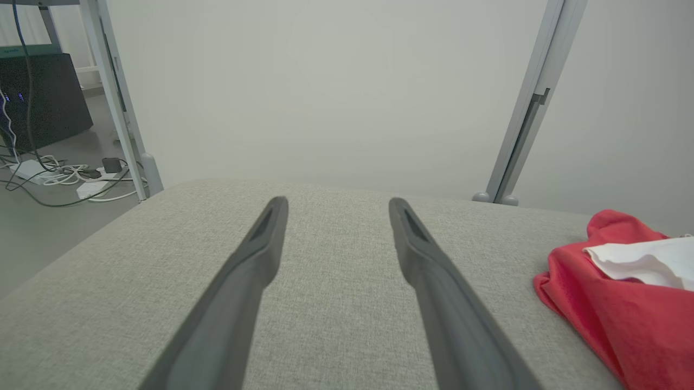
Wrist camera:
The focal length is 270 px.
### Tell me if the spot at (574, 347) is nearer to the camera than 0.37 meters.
Yep

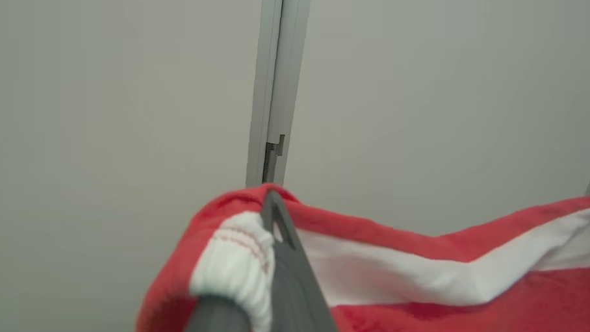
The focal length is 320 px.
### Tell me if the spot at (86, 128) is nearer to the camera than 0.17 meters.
Nope

